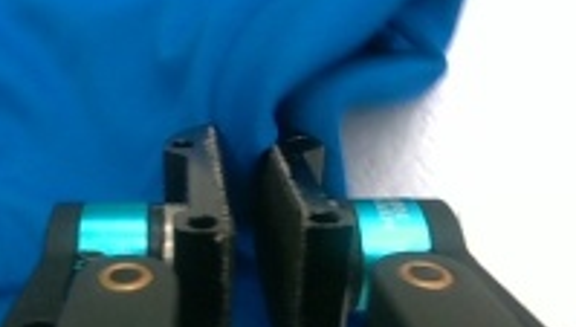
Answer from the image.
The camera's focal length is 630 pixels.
Query: Identify whichever of the surface at (68, 21) and the surface at (435, 224) lies farther from the camera.
Result: the surface at (68, 21)
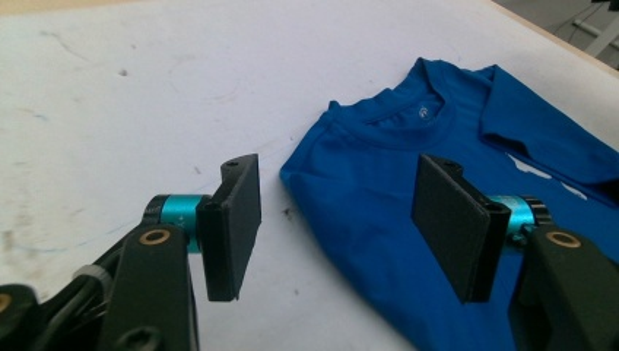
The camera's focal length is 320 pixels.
Query: Identify whichever of the surface at (513, 116) and the surface at (267, 176) lies farther from the camera.
Result: the surface at (513, 116)
